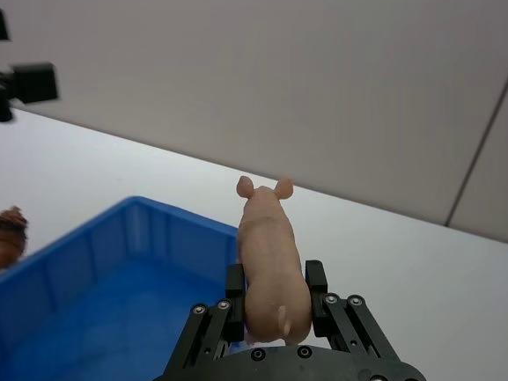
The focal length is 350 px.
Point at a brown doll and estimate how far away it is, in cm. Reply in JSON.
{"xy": [277, 299], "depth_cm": 14.7}
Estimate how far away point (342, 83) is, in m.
0.517
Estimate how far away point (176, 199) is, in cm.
52.2
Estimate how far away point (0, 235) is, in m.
0.326
